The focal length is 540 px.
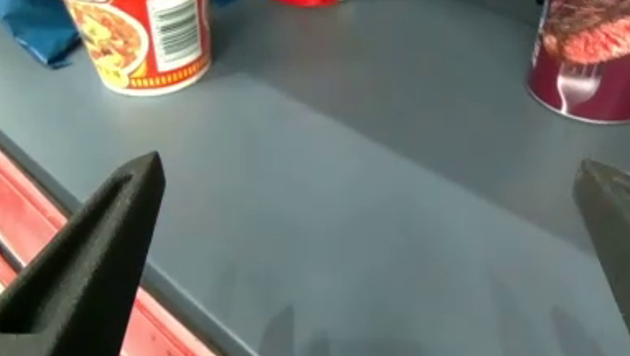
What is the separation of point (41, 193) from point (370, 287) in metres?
0.16

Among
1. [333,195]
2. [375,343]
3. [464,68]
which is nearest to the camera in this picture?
[375,343]

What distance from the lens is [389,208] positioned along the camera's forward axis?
0.24 metres

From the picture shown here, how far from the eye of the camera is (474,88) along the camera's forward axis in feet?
0.97

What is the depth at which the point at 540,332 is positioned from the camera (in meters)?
0.20

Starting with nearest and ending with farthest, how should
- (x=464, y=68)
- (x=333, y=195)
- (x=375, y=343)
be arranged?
(x=375, y=343) → (x=333, y=195) → (x=464, y=68)

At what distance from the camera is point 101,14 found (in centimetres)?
25.5

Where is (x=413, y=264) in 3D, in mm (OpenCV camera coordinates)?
(41, 35, 218)

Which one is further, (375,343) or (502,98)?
(502,98)

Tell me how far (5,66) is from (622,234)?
330 millimetres

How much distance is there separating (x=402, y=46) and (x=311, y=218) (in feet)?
0.47

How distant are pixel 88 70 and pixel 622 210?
0.956 ft

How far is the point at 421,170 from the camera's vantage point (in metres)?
0.25

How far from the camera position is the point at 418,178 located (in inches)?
9.84

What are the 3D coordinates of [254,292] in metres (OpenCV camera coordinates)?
(-0.023, 0.044, 0.209)

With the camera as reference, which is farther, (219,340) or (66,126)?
(66,126)

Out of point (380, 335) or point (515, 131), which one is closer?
point (380, 335)

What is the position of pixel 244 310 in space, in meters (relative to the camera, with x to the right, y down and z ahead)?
(-0.026, 0.050, 0.204)

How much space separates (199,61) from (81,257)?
221 millimetres

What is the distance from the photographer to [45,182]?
0.26 meters

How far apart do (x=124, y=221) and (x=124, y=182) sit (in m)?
0.01

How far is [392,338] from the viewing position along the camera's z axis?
19.5 cm

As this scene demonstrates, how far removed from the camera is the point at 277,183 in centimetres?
24.9
